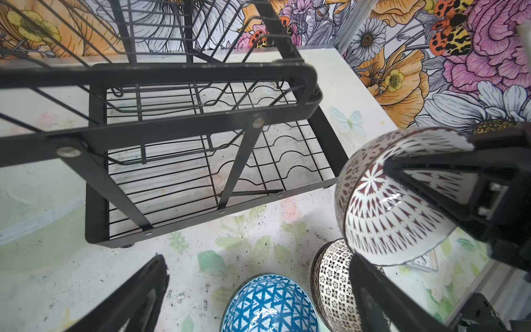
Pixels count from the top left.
(1) how far forward along the gripper's pointing direction is the blue bowl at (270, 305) relative to the finger tips
Use a full sentence.
Solution: The forward distance from the fingertips along the tool axis to the blue bowl is 62 millimetres.
(2) fingertips—the dish rack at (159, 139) distance? Use a full sentence.
Solution: The gap between the jaw tips and the dish rack is about 84 millimetres.
(3) Where's the blue bowl relative to the claw, left or right? Use a full sentence.
Solution: Relative to the end effector, the blue bowl falls on the right.
(4) In the wrist cam, what up/down offset separates the end effector's pointing axis from the blue bowl? Use a full sentence.
Solution: In the gripper's own frame, the blue bowl's up/down displacement from the approach line is 152 millimetres down.
